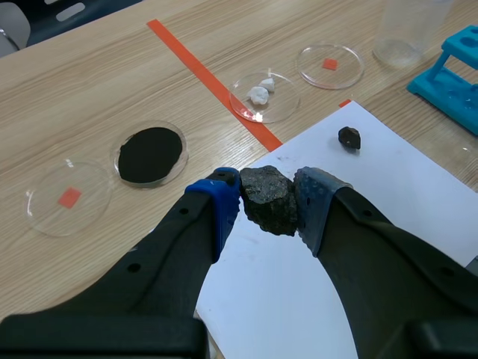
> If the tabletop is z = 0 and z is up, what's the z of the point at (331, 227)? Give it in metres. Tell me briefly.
Its height is 0.165 m.
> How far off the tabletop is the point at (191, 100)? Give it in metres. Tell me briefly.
Its height is 0.000 m.
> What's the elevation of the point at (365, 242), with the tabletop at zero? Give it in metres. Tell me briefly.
Its height is 0.183 m.
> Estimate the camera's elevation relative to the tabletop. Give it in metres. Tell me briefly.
It's 0.277 m up.
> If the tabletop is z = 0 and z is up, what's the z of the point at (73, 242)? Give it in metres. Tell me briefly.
It's 0.000 m up.
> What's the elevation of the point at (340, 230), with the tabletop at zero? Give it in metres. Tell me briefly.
It's 0.171 m up.
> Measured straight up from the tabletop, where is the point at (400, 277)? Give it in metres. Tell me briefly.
Its height is 0.193 m.
